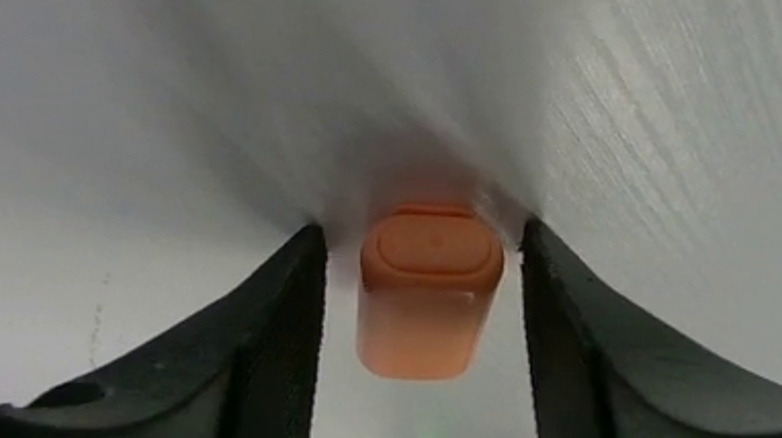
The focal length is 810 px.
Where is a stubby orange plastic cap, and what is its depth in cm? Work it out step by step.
Location: (430, 258)
Edge pixels: (361, 289), (492, 295)
Span in the image = sqrt((492 - 361)^2 + (295 - 289)^2) = 131 px
Real span: about 2.2 cm
Depth = focal length * real span / span in the image = 810 * 2.2 / 131 = 13.6 cm
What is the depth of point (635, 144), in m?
0.13
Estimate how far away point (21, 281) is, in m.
0.16
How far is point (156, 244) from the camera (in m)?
0.15
